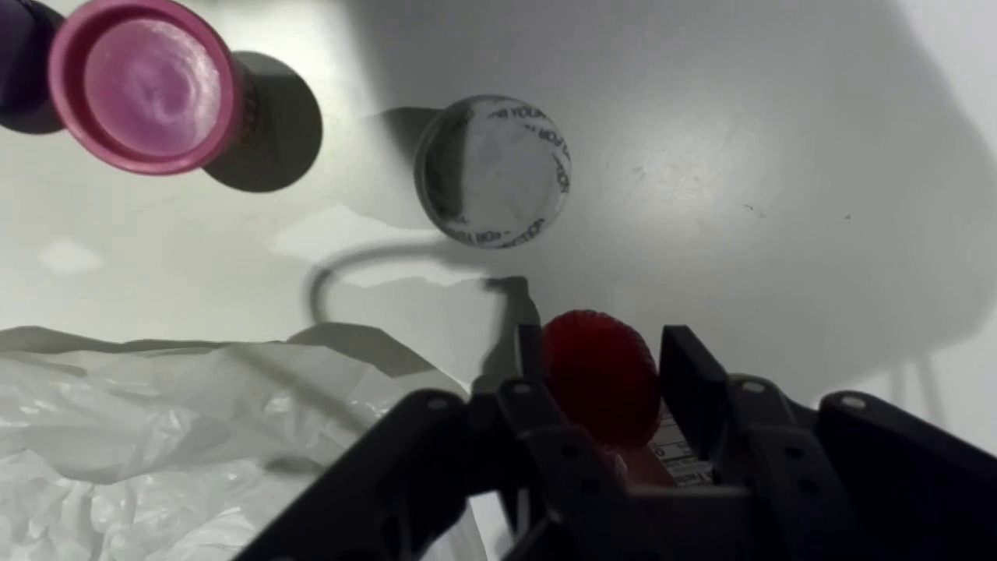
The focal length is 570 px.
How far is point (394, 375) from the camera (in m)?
0.247
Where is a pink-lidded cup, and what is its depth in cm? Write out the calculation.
Position in the image: (150, 86)
Edge pixels: (73, 135), (217, 34)
Apparent size = sqrt((217 - 73)^2 + (135 - 34)^2) = 176 px
Physical size: about 5.2 cm
Distance from the camera = focal length * physical size / apparent size = 570 * 5.2 / 176 = 16.8 cm
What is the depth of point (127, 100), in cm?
16.8
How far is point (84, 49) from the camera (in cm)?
16.4
